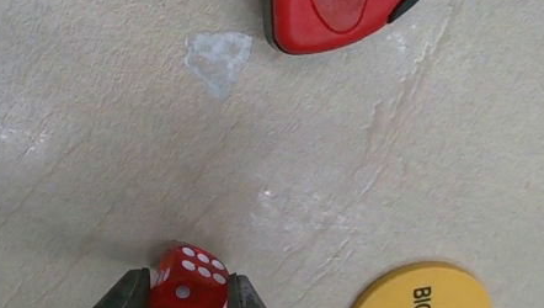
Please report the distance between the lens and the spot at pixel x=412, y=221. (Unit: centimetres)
Estimated at 16.6 centimetres.
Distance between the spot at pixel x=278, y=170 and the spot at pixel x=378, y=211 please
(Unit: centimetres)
approx 3.4 centimetres
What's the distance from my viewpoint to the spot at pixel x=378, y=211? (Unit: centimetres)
It's roughly 16.2 centimetres from the lens.
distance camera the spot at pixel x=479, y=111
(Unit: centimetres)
About 15.6 centimetres from the camera.
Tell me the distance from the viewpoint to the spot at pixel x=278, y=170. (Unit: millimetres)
I'd estimate 152 millimetres.
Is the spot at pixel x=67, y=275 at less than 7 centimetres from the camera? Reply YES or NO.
NO
